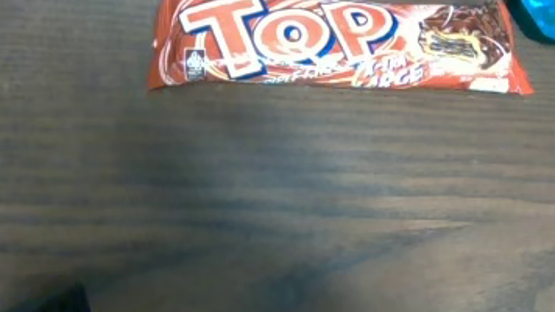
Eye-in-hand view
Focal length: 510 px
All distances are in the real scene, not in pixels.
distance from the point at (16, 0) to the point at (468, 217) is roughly 0.209 metres
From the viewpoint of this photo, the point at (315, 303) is 0.186 metres away.
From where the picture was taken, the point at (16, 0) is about 0.215 metres away.
